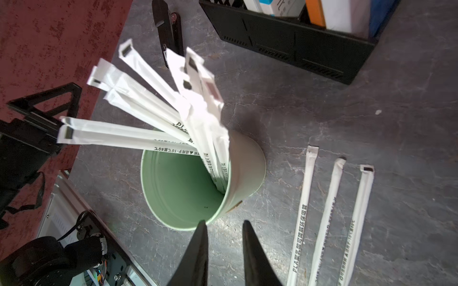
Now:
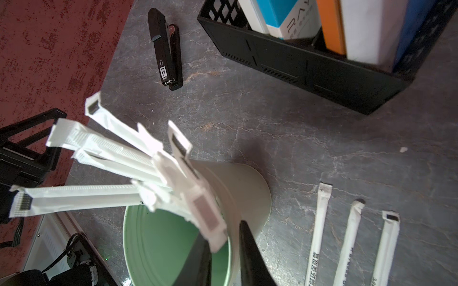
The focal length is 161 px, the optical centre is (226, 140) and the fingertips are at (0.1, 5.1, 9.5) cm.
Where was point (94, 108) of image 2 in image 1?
[127, 50]
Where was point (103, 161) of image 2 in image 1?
[129, 102]
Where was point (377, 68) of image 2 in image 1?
[350, 34]
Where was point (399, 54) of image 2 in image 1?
[373, 29]
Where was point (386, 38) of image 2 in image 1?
[356, 6]
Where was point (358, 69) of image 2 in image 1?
[335, 37]
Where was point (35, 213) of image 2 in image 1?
[75, 142]
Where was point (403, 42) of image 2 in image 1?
[374, 16]
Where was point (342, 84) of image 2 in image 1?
[324, 54]
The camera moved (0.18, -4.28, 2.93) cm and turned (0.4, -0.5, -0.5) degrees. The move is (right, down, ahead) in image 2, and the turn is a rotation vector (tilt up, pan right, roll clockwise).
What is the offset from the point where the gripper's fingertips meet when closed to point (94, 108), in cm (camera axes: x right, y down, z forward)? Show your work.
In image 1: (127, 50)
Lens distortion: small, but non-square pixels can throw off triangulation
Estimated depth ~ 8.5 cm
Right of the camera = (x - centre x) * depth / focal length = (94 - 226) * 8.5 / 161 = -7.0 cm
Down from the camera = (y - centre y) * depth / focal length = (108 - 140) * 8.5 / 161 = -1.7 cm
Offset = (right, down, depth) - fingertips = (-7.0, -1.7, 8.5) - (0.1, 5.1, 9.5) = (-7.1, -6.8, -1.0) cm
Between the fingers? no
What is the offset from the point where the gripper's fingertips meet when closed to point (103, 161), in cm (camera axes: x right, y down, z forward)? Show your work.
In image 1: (129, 102)
Lens distortion: small
With the camera's turn undone = (129, 102) rotated by (-0.4, 0.5, 0.5) degrees = (131, 103)
Disparity in y = 103 - 161 = -58 px
Pixels from centre = 103 - 140 = -37 px
Depth = (focal length * move down - pixels from centre * move ahead) / disparity = (161 * (-4.28) - (-37) * 2.93) / (-58) = (-689.08 - (-108.41)) / (-58) = -580.67 / (-58) = 10.0 cm
Right of the camera = (x - centre x) * depth / focal length = (103 - 226) * 10.0 / 161 = -7.6 cm
Down from the camera = (y - centre y) * depth / focal length = (161 - 140) * 10.0 / 161 = 1.3 cm
Offset = (right, down, depth) - fingertips = (-7.6, 1.3, 10.0) - (0.1, 5.1, 9.5) = (-7.7, -3.8, 0.5) cm
Between the fingers? no
